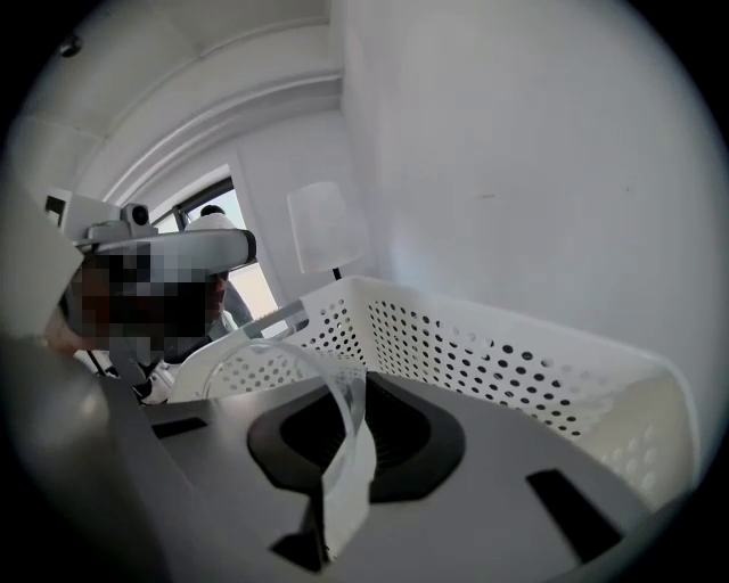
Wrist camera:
1. Estimate the true distance between the basket at pixel (514, 366) and the surface at (383, 210). Measure in cm. Digits only.
100.4
2. The basket at pixel (514, 366) — depth, in cm? Digits only.
10.5
3. What's the camera depth reading for the surface at (254, 289), in cm? Digits only.
164.1
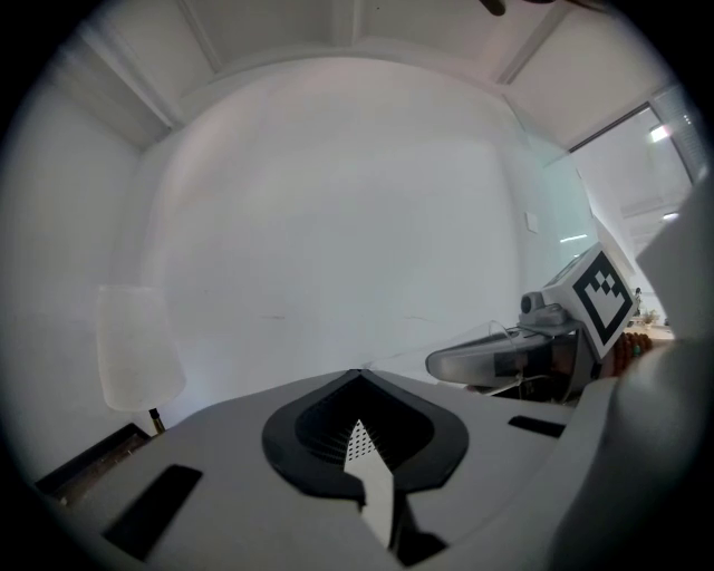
4. Estimate the true distance between the surface at (417, 247) and the surface at (450, 202). Measure in cm. Digits only.
22.7
5. The surface at (450, 202) — depth, in cm? Digits only.
52.6
6. What's the camera depth reading for the surface at (291, 211), in cm? Digits only.
49.5
